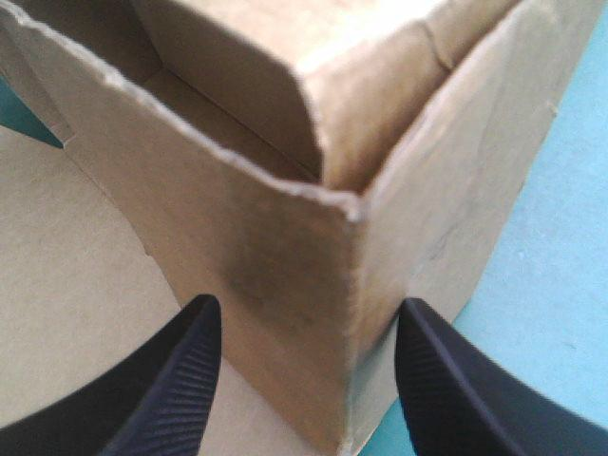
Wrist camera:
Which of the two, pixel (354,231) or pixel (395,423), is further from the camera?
pixel (395,423)
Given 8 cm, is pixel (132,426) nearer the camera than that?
yes
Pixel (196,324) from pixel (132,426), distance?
about 3.5 cm
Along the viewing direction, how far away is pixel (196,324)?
about 10.0 cm
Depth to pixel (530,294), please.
about 23.8 cm
